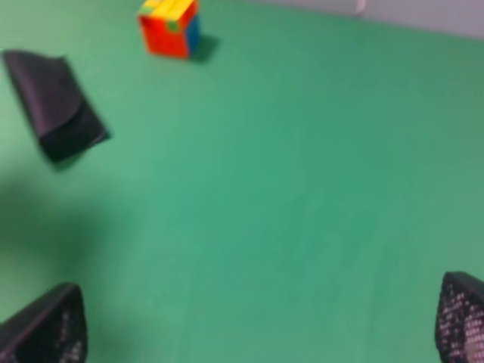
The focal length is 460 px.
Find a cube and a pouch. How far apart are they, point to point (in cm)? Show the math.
Cube: pixel (169, 27), depth ~ 57.0 cm
Pouch: pixel (55, 106), depth ~ 50.1 cm
Gap in the image plane ~ 15.6 cm
Depth gap = 57.0 - 50.1 = 6.9 cm
Distance = sqrt(gap in the image plane**2 + depth gap**2) = sqrt(15.6**2 + 6.9**2) = 17.1 cm
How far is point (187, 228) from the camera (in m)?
0.43
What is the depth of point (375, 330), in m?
0.36
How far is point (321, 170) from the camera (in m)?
0.47
